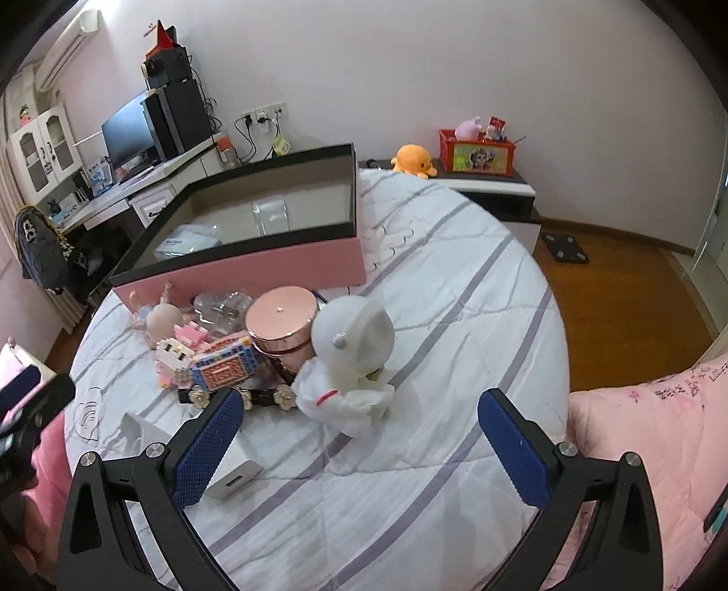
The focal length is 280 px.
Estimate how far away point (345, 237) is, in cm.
20.2
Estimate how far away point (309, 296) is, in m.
0.165
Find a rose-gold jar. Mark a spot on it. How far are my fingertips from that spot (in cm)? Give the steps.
Where the fingertips would meet: at (361, 388), depth ≈ 12.9 cm
Rose-gold jar: at (279, 318), depth ≈ 15.5 cm
Ahead = object depth - fingertip depth = 15.5 - 12.9 = 2.6 cm
Right of the fingertips ≈ -4.6 cm
Down from the fingertips ≈ -3.2 cm
Straight-line distance = √(ahead² + right² + down²) = √(2.6² + (-4.6)² + (-3.2)²) = 6.2 cm
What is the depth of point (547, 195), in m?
1.258
